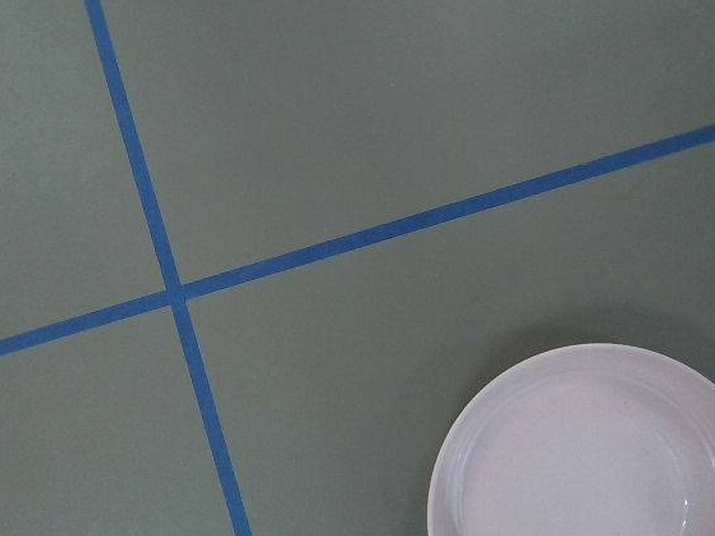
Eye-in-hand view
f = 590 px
The z-distance from the camera to the surface at <613, 439> is 36.4 cm.
Measured from the camera, the surface at <403, 247> is 37.5 cm away.
From the lens, the surface at <505, 408> is about 36.0 cm away.
The camera sees the surface at <113, 72> at a depth of 38.2 cm.
Judging by eye, the surface at <624, 279> is 36.9 cm from the camera.
In camera coordinates, the surface at <628, 320> has a depth of 36.9 cm.
